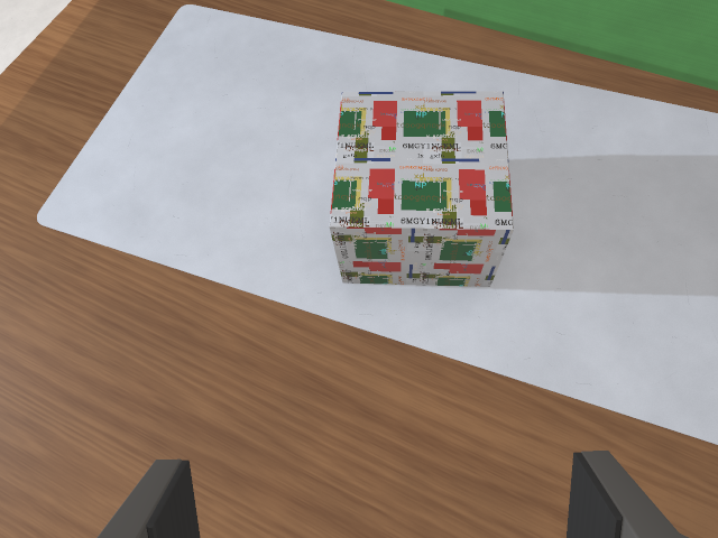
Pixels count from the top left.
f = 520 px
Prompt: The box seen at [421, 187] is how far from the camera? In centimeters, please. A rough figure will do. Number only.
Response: 33

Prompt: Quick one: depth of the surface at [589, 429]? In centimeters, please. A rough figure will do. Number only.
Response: 35

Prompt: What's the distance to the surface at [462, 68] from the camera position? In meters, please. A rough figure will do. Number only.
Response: 0.49

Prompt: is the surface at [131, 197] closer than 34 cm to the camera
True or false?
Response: False

